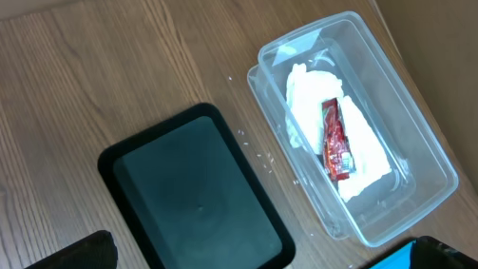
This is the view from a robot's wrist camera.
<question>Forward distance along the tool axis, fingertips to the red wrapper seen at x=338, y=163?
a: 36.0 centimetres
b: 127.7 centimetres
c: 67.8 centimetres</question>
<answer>a</answer>
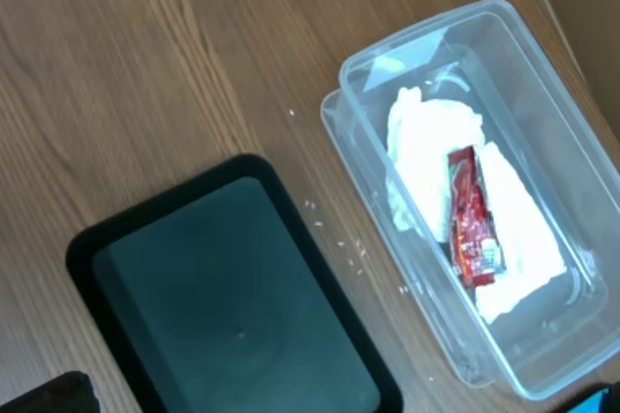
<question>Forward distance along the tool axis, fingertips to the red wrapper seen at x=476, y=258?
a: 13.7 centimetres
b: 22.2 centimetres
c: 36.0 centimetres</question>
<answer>c</answer>
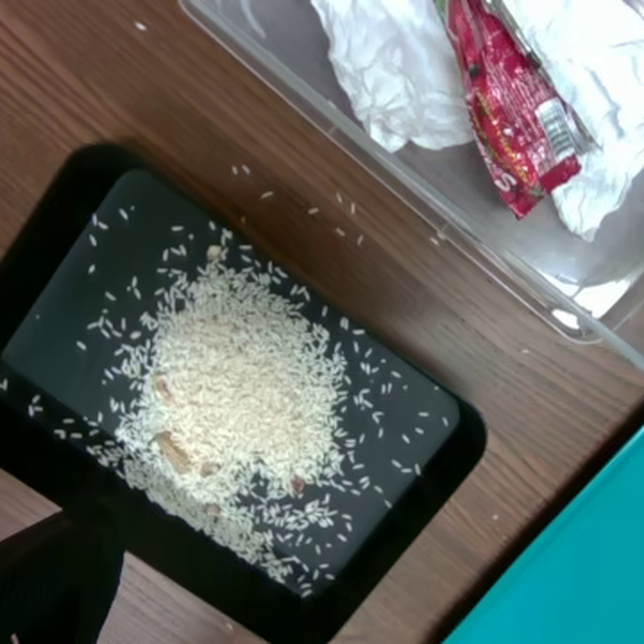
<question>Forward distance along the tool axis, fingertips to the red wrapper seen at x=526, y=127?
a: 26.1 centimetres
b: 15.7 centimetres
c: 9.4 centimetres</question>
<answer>a</answer>
